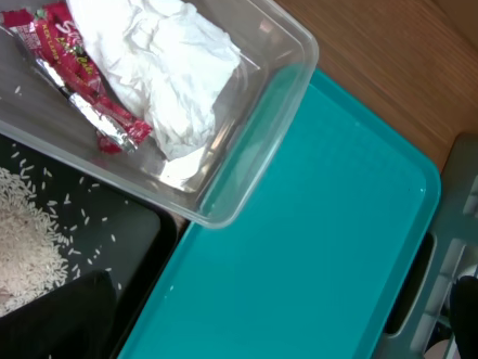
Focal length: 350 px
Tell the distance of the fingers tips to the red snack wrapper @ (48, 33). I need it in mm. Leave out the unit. 289
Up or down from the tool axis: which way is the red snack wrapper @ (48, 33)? up
